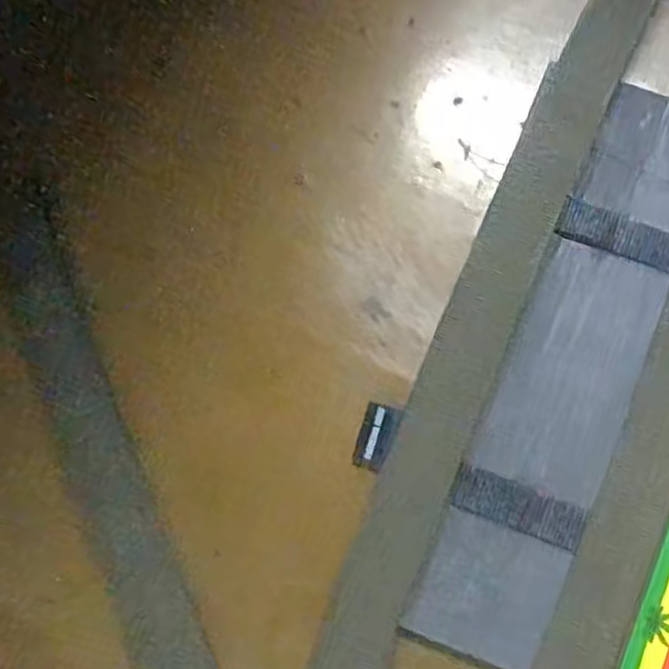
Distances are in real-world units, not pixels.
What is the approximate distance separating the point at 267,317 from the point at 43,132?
108 millimetres

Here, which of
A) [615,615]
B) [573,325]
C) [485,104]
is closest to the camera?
[615,615]

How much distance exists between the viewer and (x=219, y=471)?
0.311m

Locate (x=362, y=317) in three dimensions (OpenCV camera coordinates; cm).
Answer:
(1.3, -0.7, 31.3)

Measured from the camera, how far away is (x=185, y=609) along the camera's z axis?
30.1cm

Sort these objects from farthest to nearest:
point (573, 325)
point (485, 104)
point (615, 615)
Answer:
point (485, 104) → point (573, 325) → point (615, 615)

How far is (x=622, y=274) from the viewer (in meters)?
0.292

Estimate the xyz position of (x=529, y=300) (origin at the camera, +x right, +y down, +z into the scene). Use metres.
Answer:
(0.081, -0.014, 0.298)

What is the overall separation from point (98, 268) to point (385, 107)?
13.8 cm

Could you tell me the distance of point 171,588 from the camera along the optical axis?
30.4 centimetres

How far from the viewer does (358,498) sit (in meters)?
0.295

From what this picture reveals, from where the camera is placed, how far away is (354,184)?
1.077 ft

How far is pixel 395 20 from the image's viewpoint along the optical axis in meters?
0.339

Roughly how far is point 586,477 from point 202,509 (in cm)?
15.4

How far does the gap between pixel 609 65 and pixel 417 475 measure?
0.644 feet

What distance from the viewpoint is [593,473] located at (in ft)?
0.917

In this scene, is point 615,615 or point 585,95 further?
point 585,95

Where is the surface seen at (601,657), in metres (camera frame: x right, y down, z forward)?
(0.098, 0.120, 0.257)

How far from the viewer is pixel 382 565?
286mm

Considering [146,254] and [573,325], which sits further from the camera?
[146,254]

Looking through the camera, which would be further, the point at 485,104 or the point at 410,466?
the point at 485,104

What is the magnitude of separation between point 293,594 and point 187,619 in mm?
42

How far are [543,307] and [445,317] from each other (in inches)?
1.60
